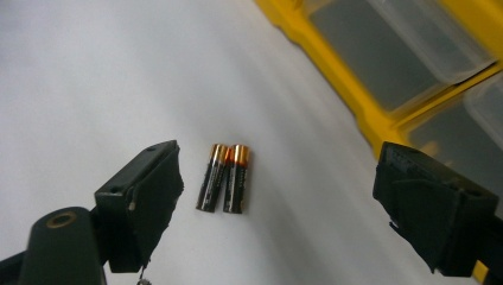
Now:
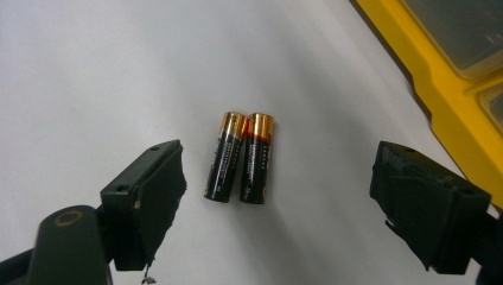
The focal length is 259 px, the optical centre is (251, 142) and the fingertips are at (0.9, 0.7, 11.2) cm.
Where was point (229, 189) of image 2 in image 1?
[215, 202]
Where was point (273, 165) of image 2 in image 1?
[249, 185]
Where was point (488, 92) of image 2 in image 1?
[405, 127]
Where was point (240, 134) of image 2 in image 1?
[224, 161]
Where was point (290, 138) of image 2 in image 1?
[263, 165]
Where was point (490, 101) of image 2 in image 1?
[408, 133]
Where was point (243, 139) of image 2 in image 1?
[226, 164]
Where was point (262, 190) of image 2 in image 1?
[240, 203]
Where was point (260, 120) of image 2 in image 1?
[239, 149]
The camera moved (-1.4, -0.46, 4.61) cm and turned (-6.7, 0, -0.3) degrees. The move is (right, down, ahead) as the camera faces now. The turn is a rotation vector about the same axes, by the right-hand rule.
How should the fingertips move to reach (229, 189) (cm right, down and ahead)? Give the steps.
Match in image 1: (215, 202)
Lens distortion: small
Without the rotation = (215, 202) rotated by (6.7, 0, 0.3) degrees = (215, 171)
Disparity in y = 171 - 189 = -18 px
Pixels from centre = 171 - 142 = 29 px
Depth = (focal length * move down - pixels from centre * move ahead) / disparity = (259 * (-0.46) - 29 * 4.61) / (-18) = (-119.14 - 133.69) / (-18) = -252.83 / (-18) = 14.0 cm
Right of the camera = (x - centre x) * depth / focal length = (229 - 251) * 14.0 / 259 = -1.2 cm
Down from the camera = (y - centre y) * depth / focal length = (189 - 142) * 14.0 / 259 = 2.5 cm
From the fingertips = (right, down, depth) - fingertips = (-1.2, 2.5, 14.0) - (0.9, 0.7, 11.2) = (-2.1, 1.8, 2.8) cm
Between the fingers? no
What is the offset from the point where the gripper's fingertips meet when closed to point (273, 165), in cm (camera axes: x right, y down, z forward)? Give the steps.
Match in image 1: (249, 185)
Lens distortion: small
Without the rotation = (249, 185) rotated by (6.7, 0, 0.3) degrees = (249, 154)
Disparity in x = 249 - 273 = -24 px
Pixels from centre = 249 - 251 = -2 px
Depth = (focal length * move right - pixels from centre * move ahead) / disparity = (259 * (-1.4) - (-2) * 4.61) / (-24) = (-362.6 - (-9.22)) / (-24) = -353.38 / (-24) = 14.7 cm
Right of the camera = (x - centre x) * depth / focal length = (273 - 251) * 14.7 / 259 = 1.2 cm
Down from the camera = (y - centre y) * depth / focal length = (165 - 142) * 14.7 / 259 = 1.3 cm
From the fingertips = (right, down, depth) - fingertips = (1.2, 1.3, 14.7) - (0.9, 0.7, 11.2) = (0.3, 0.6, 3.5) cm
Between the fingers? no
